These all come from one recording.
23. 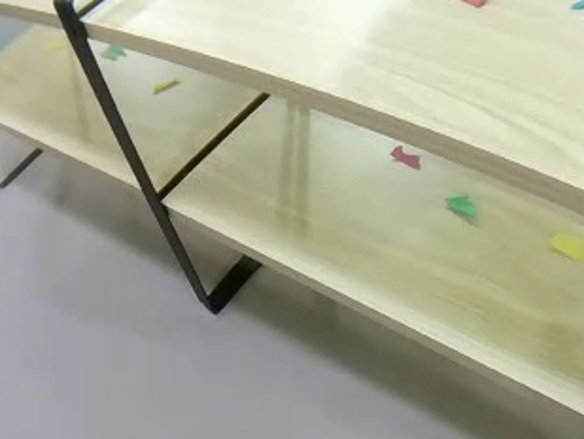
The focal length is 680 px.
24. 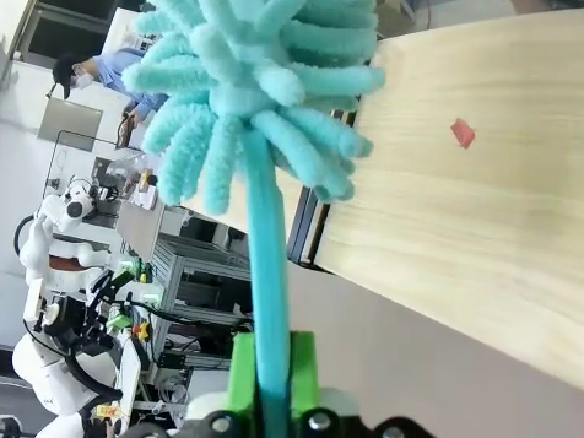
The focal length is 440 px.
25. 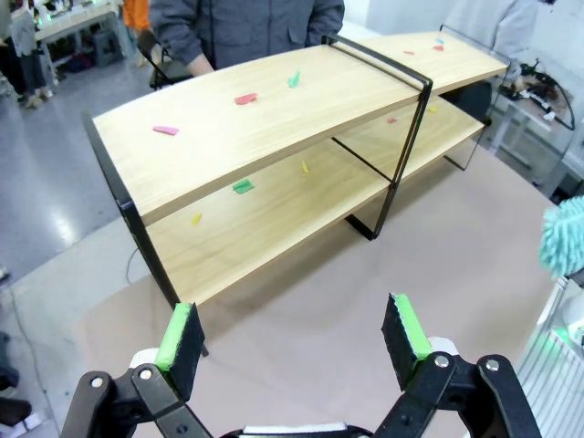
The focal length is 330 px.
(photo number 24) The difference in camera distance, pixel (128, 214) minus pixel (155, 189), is 0.35 m.
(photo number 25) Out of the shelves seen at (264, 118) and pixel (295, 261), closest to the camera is the shelves seen at (264, 118).
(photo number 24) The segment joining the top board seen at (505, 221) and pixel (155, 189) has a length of 2.08 m.
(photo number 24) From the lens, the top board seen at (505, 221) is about 0.23 m away.
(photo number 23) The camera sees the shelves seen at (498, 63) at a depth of 0.32 m.
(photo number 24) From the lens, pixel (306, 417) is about 0.10 m away.
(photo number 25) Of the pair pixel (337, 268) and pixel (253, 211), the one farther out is pixel (337, 268).
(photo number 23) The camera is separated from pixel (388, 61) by 0.34 m.
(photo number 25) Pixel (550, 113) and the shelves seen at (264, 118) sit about 1.87 m from each other.
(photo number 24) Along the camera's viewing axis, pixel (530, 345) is 0.20 m out.
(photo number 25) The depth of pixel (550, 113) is 1.37 m.
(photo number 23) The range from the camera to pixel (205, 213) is 0.55 m.
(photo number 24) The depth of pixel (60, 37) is 4.88 m.
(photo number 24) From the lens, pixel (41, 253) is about 1.71 m away.
